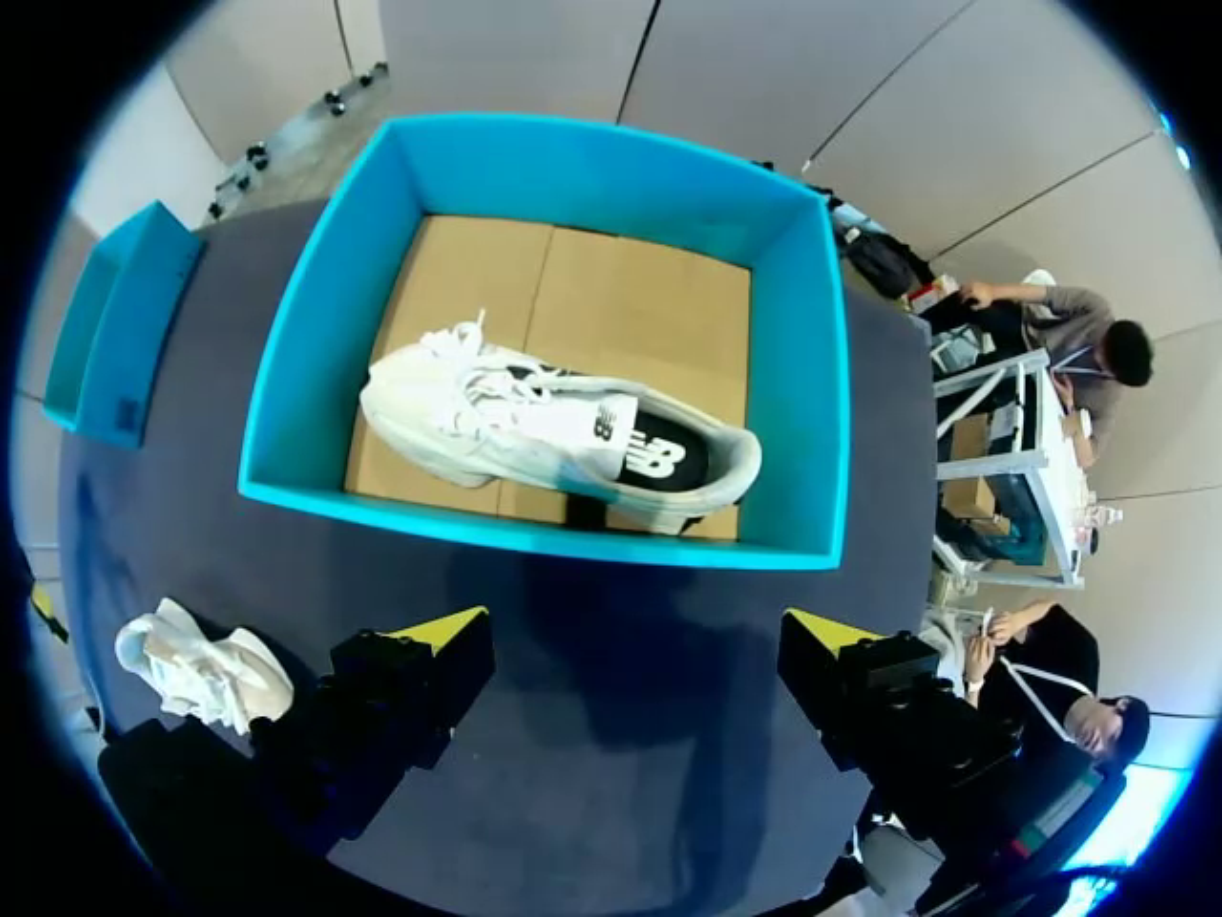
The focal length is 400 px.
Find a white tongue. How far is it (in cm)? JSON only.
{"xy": [592, 425], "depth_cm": 23.5}
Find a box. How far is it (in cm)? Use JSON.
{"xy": [613, 180], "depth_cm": 27.7}
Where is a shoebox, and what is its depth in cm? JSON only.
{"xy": [613, 306], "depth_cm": 34.9}
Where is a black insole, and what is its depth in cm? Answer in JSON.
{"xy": [669, 453], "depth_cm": 29.7}
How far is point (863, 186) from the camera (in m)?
1.221
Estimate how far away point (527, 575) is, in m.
0.316
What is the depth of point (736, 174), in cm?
25.3
